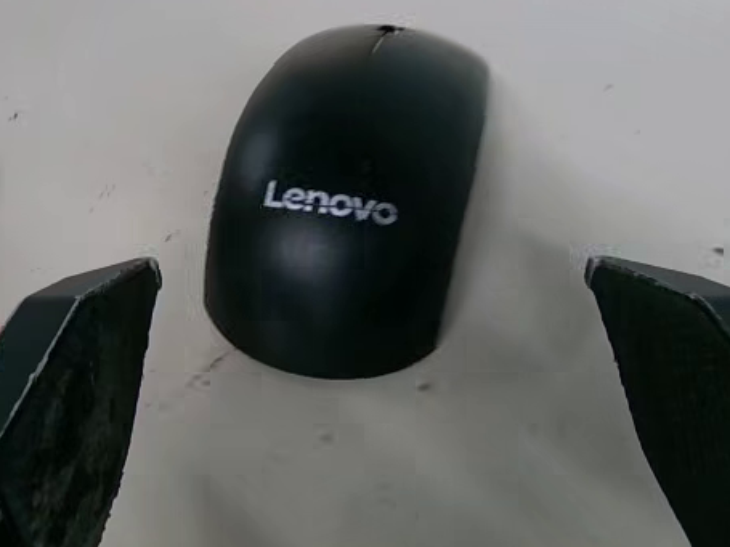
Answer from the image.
Can I get the width of the glossy mouse cover at (350, 164) in centimeters? Just the number. -> 5.2
